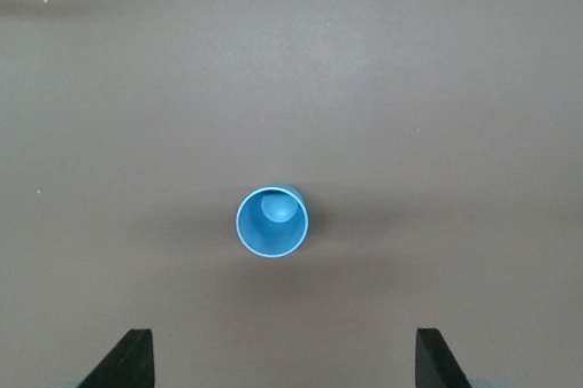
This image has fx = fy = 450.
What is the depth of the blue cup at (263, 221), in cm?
56.2
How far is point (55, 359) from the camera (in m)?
0.624
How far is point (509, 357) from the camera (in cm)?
62.2
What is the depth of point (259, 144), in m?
0.577
